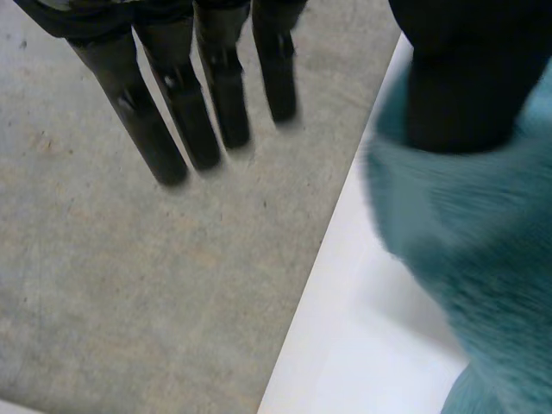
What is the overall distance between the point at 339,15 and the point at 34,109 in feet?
1.535

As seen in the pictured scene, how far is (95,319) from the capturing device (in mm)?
452

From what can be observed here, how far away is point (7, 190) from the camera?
445mm

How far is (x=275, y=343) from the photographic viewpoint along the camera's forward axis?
486mm

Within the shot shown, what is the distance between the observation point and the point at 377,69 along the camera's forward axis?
0.536 metres

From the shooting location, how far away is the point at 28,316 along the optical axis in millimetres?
440

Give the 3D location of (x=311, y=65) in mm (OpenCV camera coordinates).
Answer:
(54, -223, 520)

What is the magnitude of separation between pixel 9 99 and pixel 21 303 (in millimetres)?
272

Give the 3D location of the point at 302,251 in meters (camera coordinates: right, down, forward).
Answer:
(0.037, 0.061, 0.500)

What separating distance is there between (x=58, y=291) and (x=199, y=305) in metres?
0.187

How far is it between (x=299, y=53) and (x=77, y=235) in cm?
41.6

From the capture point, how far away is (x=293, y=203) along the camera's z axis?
19.77 inches

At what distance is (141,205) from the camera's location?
0.470m

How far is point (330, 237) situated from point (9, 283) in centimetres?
43.1

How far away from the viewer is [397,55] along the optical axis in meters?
0.522

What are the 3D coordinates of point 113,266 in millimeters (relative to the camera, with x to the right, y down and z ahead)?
(-223, 78, 459)

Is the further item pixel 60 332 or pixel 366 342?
pixel 60 332

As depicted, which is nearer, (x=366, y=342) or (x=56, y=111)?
(x=366, y=342)

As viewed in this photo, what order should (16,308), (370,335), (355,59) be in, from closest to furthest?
(370,335), (16,308), (355,59)

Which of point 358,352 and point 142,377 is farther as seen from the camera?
point 142,377

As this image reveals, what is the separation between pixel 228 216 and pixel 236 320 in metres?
0.149

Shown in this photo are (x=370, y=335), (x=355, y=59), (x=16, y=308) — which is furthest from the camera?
(x=355, y=59)

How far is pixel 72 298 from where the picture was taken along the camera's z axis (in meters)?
0.449
